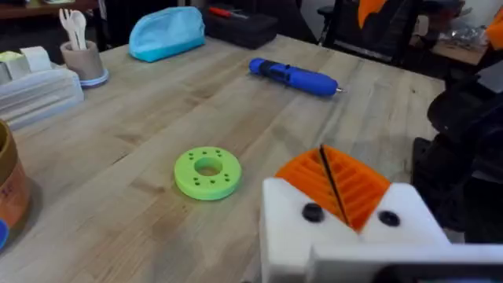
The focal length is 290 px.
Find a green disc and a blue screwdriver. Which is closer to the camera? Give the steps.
Green disc: at (207, 166), depth ≈ 40.7 cm
Blue screwdriver: at (315, 82), depth ≈ 61.0 cm
Depths: 40.7 < 61.0
Closer: green disc
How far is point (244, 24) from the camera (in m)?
0.792
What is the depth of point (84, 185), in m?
0.357
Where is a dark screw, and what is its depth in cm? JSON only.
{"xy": [313, 215], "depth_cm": 10.9}
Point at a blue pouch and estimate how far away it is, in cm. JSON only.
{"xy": [168, 31], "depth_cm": 68.3}
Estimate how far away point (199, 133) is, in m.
0.473
